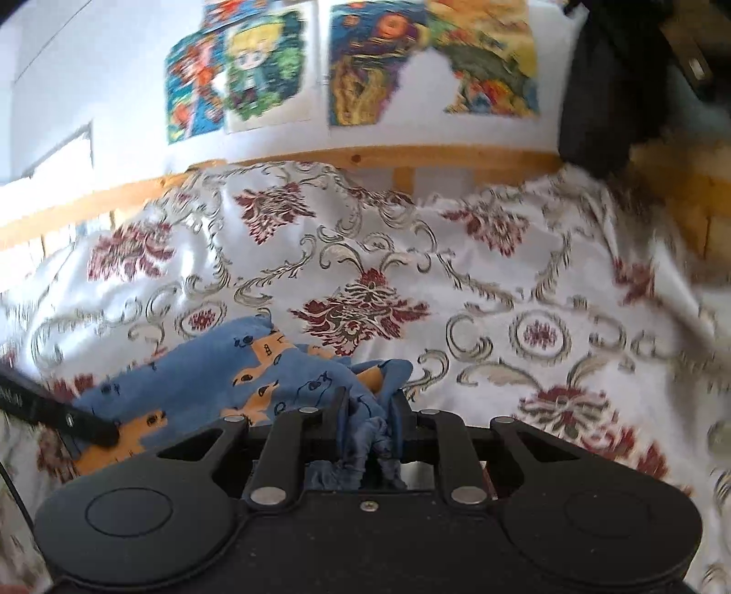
<question>What's the range from the camera to the point at 556,360 (cm)?</question>
<answer>26.9 cm</answer>
<question>How much extra depth does the point at 362,236 have over the point at 168,320 (cm)?</question>
<answer>18.3 cm</answer>
<question>distance from camera to the point at 264,383 (cm)?</question>
<answer>18.6 cm</answer>
